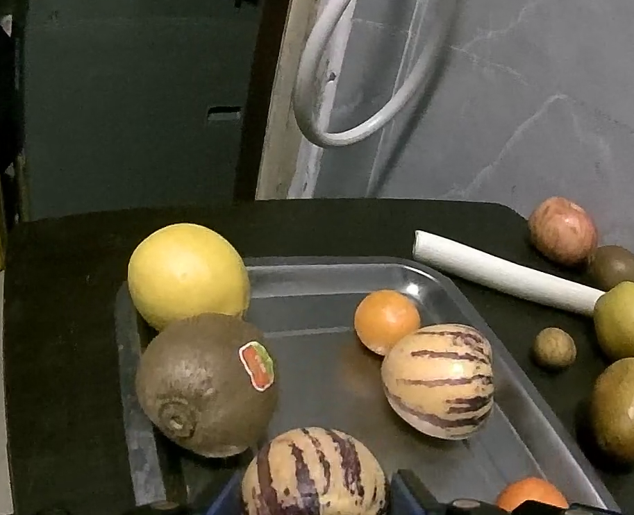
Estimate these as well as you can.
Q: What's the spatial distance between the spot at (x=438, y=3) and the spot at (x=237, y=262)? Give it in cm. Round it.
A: roughly 50 centimetres
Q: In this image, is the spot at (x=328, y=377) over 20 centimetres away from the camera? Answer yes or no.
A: yes
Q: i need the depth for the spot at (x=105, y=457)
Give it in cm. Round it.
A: That's 19 centimetres.
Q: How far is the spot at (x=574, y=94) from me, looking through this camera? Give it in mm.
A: It's roughly 454 millimetres from the lens.
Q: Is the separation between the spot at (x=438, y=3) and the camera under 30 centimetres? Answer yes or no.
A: no
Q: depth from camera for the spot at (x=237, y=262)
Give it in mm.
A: About 245 millimetres.
